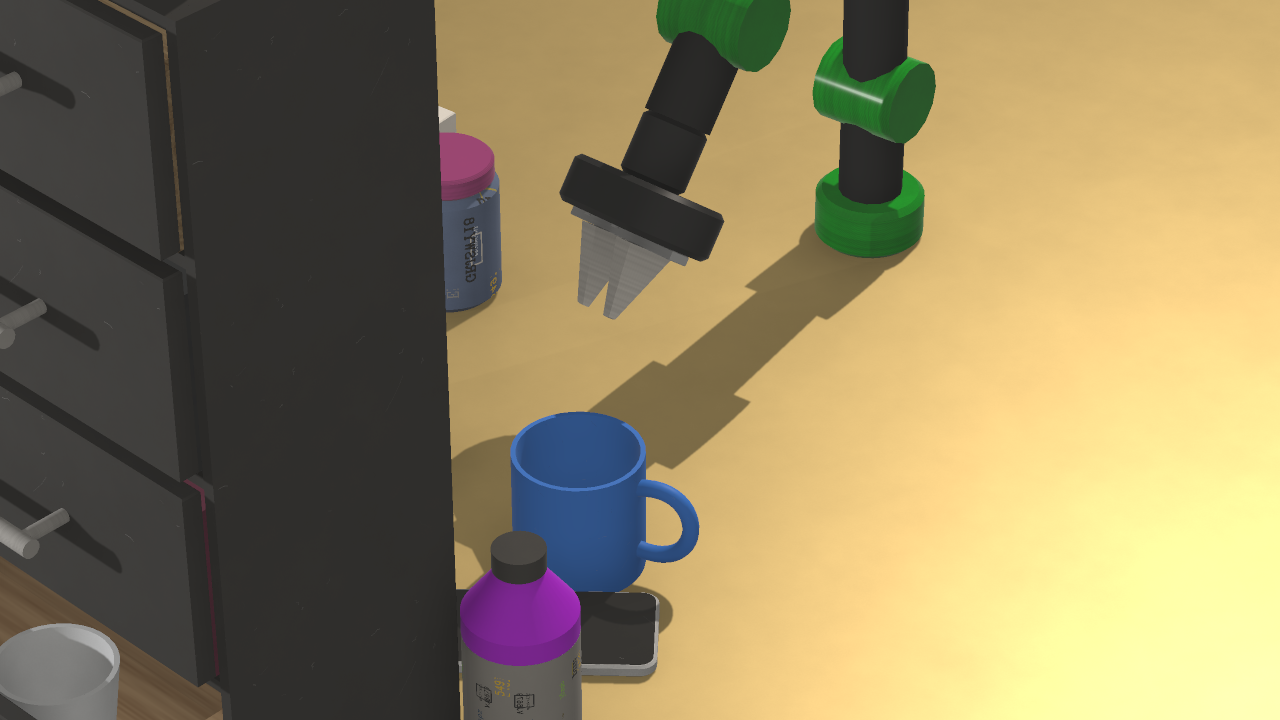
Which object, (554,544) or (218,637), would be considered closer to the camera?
(218,637)

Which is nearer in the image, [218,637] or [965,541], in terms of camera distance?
[218,637]

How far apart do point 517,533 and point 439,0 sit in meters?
0.838

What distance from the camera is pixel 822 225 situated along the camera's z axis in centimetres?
249.3

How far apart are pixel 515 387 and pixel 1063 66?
0.550m

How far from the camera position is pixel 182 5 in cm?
170.6

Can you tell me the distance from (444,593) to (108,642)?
0.181 meters

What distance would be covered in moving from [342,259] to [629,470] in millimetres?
410

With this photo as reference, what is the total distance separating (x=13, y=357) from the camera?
1.901 m

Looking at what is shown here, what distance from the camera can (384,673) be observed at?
200.5 cm

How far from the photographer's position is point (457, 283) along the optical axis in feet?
7.934

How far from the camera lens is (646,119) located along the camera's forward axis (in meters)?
2.246

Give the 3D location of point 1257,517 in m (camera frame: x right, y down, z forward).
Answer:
(0.369, 0.094, 2.256)

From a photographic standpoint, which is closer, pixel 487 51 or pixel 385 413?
pixel 385 413

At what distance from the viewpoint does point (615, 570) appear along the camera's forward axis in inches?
86.11

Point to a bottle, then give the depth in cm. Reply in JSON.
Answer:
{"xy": [521, 637], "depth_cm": 200.8}

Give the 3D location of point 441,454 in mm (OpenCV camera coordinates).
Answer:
(-103, 49, 1966)

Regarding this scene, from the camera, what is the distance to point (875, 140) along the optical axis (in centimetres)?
245.1
